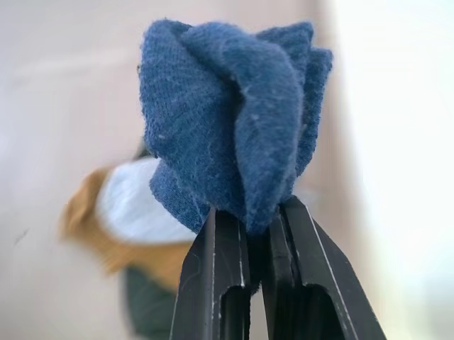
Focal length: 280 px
The width across the fabric @ 260,88 works out to 5.4 centimetres.
The depth at the fabric @ 260,88 is 6.5 centimetres.
